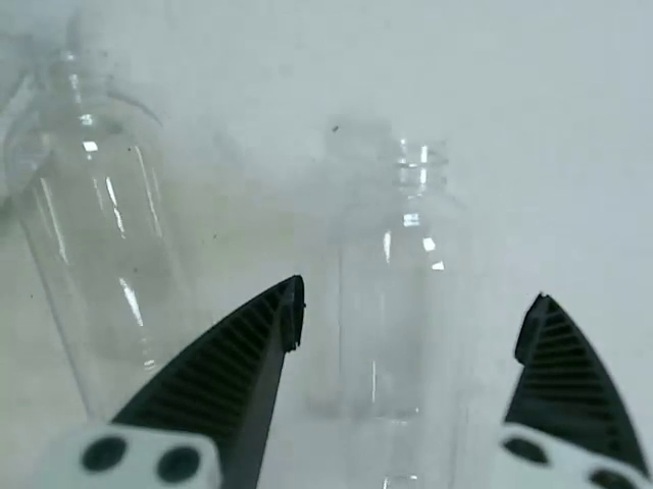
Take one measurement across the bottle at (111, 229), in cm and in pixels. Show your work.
Physical size ≈ 4.6 cm
Edge pixels: (30, 246), (165, 219)
Apparent size = √((165 - 30)² + (246 - 219)²) = 138 px
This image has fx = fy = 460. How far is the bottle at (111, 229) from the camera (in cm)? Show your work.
Distance from the camera = focal length · physical size / apparent size = 460 · 4.6 / 138 = 15.3 cm
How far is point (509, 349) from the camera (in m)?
0.173
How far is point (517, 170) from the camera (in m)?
0.157
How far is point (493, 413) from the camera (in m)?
0.178
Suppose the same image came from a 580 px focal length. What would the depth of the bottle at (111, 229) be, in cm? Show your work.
Distance from the camera = focal length · physical size / apparent size = 580 · 4.6 / 138 = 19.3 cm
